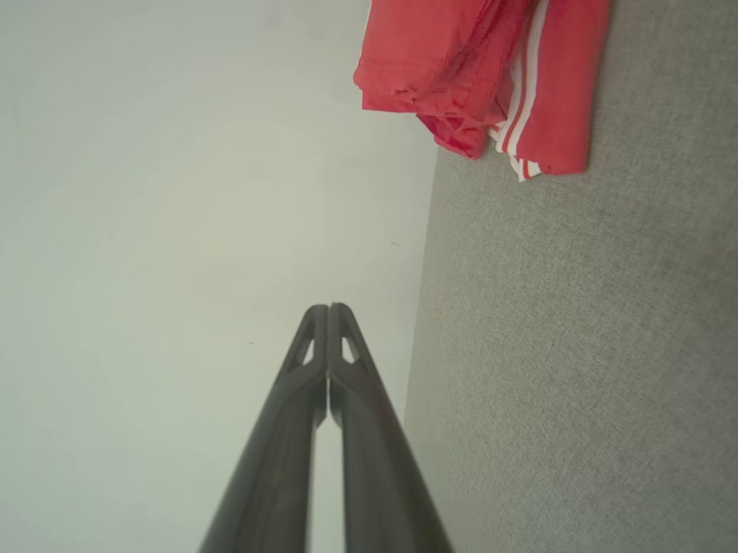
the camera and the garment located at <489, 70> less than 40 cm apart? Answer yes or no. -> Yes.
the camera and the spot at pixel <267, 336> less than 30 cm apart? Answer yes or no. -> No.
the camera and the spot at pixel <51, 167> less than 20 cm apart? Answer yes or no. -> No.
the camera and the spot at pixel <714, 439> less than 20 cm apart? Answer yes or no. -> Yes.
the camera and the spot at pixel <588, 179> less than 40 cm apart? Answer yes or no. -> Yes.
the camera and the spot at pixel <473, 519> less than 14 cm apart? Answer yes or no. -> No.
